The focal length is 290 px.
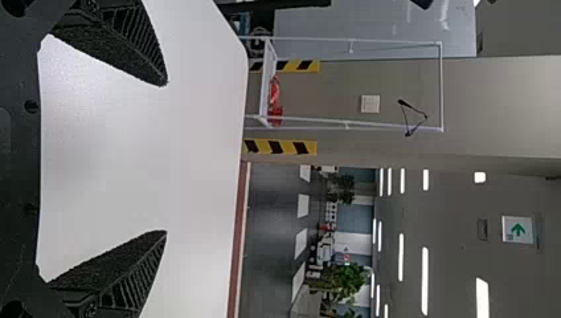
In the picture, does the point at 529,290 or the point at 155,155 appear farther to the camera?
the point at 529,290

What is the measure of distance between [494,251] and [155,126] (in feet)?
13.204

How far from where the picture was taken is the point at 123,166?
0.289m

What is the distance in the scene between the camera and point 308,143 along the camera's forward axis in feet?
6.826

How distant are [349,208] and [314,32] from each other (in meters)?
13.337

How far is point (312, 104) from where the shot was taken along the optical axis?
2.126 m

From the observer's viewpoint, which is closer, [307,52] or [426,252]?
[307,52]

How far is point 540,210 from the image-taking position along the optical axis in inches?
97.87

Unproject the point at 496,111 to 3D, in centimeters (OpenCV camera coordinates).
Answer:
(139.7, -29.7, 183.4)

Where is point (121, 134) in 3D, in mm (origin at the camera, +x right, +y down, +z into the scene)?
(-159, -23, 284)

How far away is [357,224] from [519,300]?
1189.6 centimetres

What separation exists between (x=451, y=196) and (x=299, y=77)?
147.88 inches

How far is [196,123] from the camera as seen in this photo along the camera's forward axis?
0.419 metres

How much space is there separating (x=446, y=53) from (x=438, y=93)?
0.359 meters

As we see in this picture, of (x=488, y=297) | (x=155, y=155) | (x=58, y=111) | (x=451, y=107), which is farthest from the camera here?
(x=488, y=297)

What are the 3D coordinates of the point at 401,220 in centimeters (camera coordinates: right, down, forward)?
(349.0, 181.0, 824.8)

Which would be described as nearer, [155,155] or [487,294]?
[155,155]

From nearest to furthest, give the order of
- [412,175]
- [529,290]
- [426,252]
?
1. [529,290]
2. [426,252]
3. [412,175]

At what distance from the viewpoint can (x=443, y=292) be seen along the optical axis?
4.722 m

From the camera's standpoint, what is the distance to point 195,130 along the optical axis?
0.416 m

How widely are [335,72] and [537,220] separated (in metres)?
2.256

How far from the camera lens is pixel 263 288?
13.218 feet

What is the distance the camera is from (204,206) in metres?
0.449
